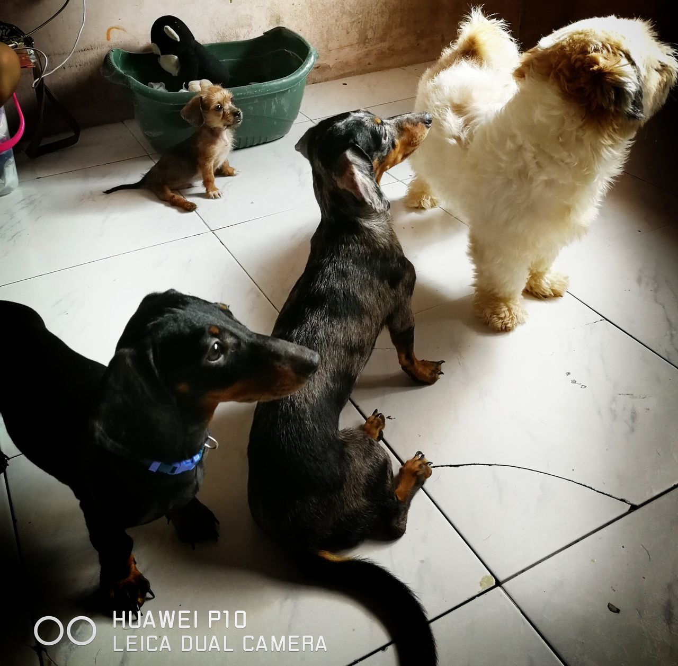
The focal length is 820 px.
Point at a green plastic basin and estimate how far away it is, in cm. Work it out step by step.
Position in the image: (249, 86)
Opposite edges: (109, 80), (306, 76)
Apparent size = sqrt((306 - 109)^2 + (80 - 76)^2) = 197 px
True size: about 43.9 cm
Distance = focal length * true size / apparent size = 820 * 43.9 / 197 = 182.7 cm
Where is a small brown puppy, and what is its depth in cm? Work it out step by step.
Position in the image: (196, 150)
Opposite edges: (162, 200), (231, 96)
Apparent size = sqrt((231 - 162)^2 + (200 - 96)^2) = 125 px
True size: about 25.6 cm
Distance = focal length * true size / apparent size = 820 * 25.6 / 125 = 167.9 cm
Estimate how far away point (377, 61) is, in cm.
224.3
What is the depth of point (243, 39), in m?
2.006
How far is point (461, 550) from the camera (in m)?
1.172
